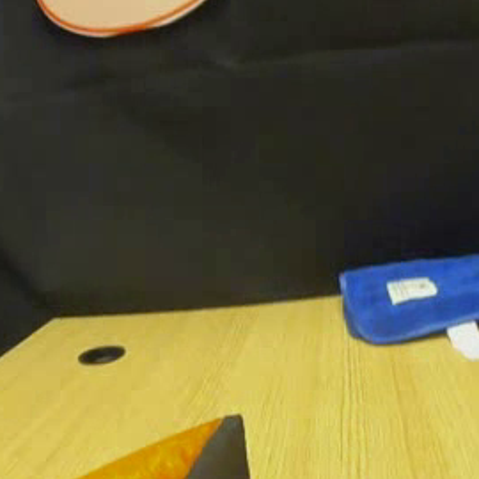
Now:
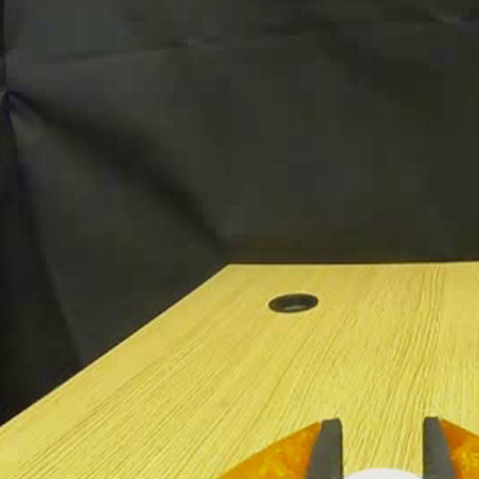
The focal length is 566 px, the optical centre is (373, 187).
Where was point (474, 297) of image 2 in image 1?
[274, 339]
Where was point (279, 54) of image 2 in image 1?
[69, 106]
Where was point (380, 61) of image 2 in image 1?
[163, 107]
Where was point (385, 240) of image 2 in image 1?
[190, 285]
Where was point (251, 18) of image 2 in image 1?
[47, 73]
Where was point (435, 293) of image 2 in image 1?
[235, 336]
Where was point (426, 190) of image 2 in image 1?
[221, 233]
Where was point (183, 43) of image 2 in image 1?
out of view
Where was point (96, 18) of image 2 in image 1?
out of view
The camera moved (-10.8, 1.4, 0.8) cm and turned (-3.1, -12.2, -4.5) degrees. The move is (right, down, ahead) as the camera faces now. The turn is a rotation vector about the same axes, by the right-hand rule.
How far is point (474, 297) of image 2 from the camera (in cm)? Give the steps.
In image 1: (274, 339)
Lens distortion: too large to triangulate
Estimated depth ≈ 61.7 cm
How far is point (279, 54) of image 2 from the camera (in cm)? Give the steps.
In image 1: (69, 106)
Lens distortion: too large to triangulate
Estimated depth ≈ 66.9 cm
